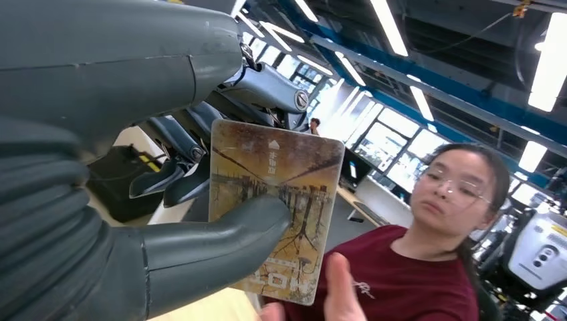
Is the camera more than 800 millimeters away from the point at column 103, row 190?
1) Yes 2) No
2
